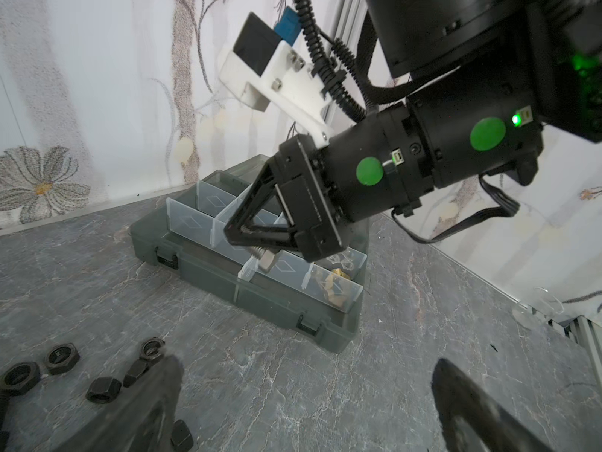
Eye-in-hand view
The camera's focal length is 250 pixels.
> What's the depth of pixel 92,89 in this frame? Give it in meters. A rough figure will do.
0.35 m
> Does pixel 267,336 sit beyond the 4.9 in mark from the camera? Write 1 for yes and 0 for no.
1
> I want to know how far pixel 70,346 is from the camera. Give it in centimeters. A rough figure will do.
24 cm
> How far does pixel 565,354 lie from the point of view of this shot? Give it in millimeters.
420 mm
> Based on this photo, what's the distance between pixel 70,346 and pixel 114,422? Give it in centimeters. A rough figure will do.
24 cm
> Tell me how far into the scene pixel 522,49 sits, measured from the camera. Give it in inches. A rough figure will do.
4 in
